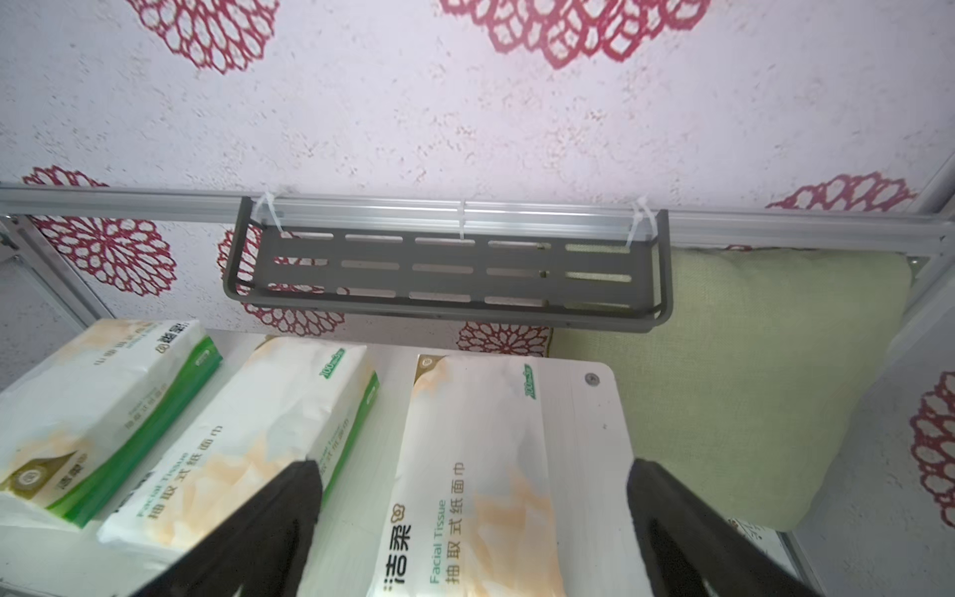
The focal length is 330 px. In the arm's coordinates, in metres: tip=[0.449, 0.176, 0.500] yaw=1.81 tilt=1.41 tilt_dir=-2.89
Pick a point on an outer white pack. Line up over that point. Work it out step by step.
Outer white pack: at (469, 538)
Spot straight below the gripper: (486, 584)
Offset right in the image ≈ -0.008 m
Offset up in the image ≈ 0.015 m
Image right, in the arm's axes = (cos(yaw), sin(yaw)) = (cos(1.81), sin(1.81)) = (-0.237, 0.972)
Image up, in the arm's axes = (-sin(yaw), cos(yaw)) = (-0.972, -0.237)
Move = offset right × image right + offset up × image up = -0.008 × (-0.237, 0.972) + 0.015 × (-0.972, -0.237) = (-0.013, -0.011) m
Goal = tip + move = (0.449, 0.176) + (-0.013, -0.011) = (0.436, 0.165) m
Length of the move = √((-0.013)² + (-0.011)²) = 0.017 m
Already lined up (within 0.02 m)? 0.017 < 0.02, so yes
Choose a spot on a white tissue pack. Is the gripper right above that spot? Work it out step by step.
White tissue pack: at (87, 411)
Spot straight below the gripper: (486, 584)
Offset right in the image ≈ -0.258 m
Offset up in the image ≈ 0.083 m
Image right, in the arm's axes = (cos(yaw), sin(yaw)) = (cos(1.81), sin(1.81)) = (-0.237, 0.972)
Image up, in the arm's axes = (-sin(yaw), cos(yaw)) = (-0.972, -0.237)
Move = offset right × image right + offset up × image up = -0.258 × (-0.237, 0.972) + 0.083 × (-0.972, -0.237) = (-0.020, -0.270) m
Goal = tip + move = (0.449, 0.176) + (-0.020, -0.270) = (0.429, -0.094) m
Length of the move = √((-0.020)² + (-0.270)²) = 0.271 m
Lined up (within 0.02 m)? 0.271 ≥ 0.02, so no
